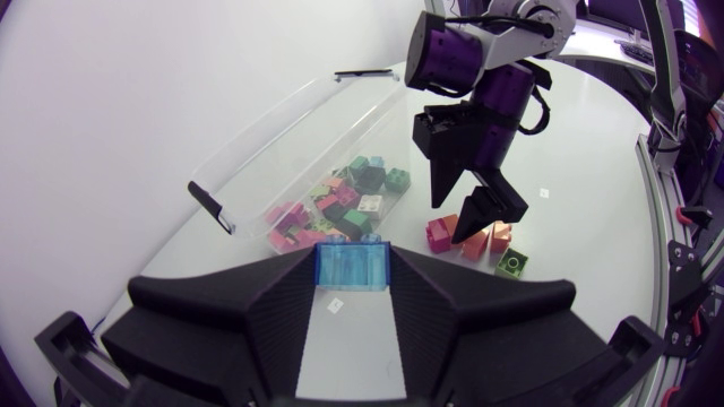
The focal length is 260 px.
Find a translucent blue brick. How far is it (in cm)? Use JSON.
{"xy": [354, 267], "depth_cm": 10.1}
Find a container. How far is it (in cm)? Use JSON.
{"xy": [283, 122], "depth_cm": 37.7}
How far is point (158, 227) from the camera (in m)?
0.49
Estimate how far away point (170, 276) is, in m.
0.41
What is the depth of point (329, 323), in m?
0.28
